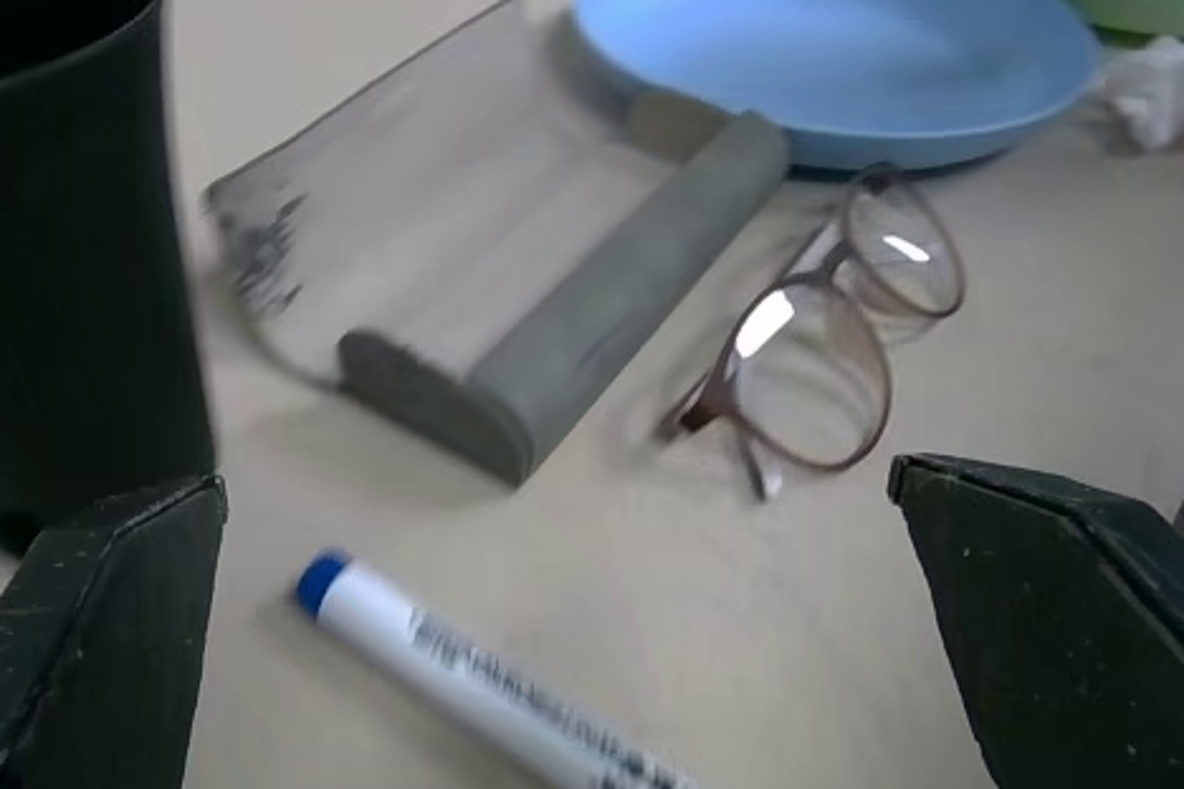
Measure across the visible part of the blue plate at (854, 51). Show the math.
Actual size: about 17.6 cm
Opposite edges: (574, 11), (1085, 84)
Size in the image = sqrt((1085 - 574)^2 + (84 - 11)^2) = 516 px
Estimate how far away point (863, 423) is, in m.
0.24
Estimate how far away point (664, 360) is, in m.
0.26
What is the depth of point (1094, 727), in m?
0.07
